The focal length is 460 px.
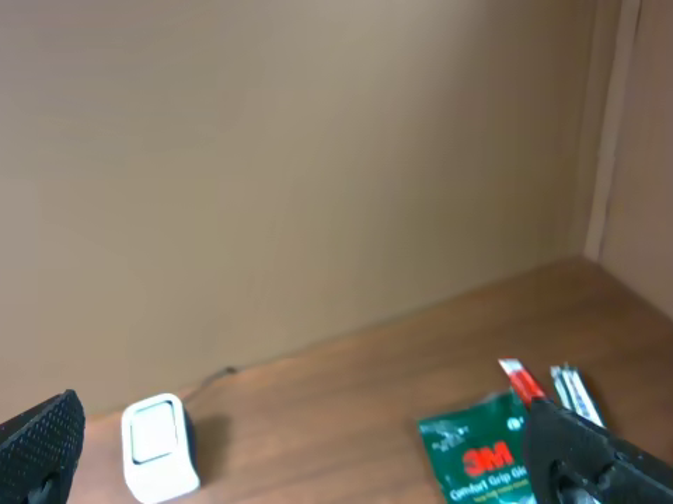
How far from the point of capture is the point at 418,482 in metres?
0.598

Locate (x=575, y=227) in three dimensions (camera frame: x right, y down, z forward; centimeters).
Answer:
(41.7, -4.3, 82.5)

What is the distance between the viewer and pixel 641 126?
658 mm

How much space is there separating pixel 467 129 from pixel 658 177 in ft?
0.883

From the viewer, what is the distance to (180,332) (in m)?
0.724

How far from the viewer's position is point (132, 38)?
19.17 inches

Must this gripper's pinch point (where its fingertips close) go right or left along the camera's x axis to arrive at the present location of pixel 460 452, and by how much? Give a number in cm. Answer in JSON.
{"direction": "right", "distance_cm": 16.6}

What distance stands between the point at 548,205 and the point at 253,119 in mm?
512

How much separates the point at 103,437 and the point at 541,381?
2.345 feet

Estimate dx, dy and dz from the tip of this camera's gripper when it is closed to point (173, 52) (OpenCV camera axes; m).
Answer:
(-0.180, -0.264, 0.412)

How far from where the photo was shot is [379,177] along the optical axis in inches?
26.27

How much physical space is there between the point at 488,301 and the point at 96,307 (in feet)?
2.151

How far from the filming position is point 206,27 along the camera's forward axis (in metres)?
0.503

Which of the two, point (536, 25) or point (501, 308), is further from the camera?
point (501, 308)

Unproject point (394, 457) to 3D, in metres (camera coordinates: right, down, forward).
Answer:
(0.079, 0.282, 0.632)

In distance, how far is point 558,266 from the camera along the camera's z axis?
86.8cm

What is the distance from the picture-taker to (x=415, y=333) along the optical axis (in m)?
0.804

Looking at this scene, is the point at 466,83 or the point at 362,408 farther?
the point at 362,408

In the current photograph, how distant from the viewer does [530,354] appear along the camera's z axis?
726 millimetres

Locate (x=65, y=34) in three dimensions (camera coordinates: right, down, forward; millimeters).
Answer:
(-293, -236, 466)

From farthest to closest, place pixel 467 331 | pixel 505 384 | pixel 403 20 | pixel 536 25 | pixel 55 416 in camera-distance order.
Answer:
pixel 467 331 > pixel 505 384 > pixel 536 25 > pixel 403 20 > pixel 55 416

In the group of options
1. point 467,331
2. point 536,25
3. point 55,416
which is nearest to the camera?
point 55,416

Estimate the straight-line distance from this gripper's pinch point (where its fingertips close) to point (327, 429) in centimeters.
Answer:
63.4

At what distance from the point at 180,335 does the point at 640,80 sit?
76.2 cm

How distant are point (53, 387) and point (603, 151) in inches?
37.89

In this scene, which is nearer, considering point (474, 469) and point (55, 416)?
point (55, 416)

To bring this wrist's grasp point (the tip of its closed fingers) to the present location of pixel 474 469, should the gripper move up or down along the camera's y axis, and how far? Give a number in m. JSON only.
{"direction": "down", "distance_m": 0.236}
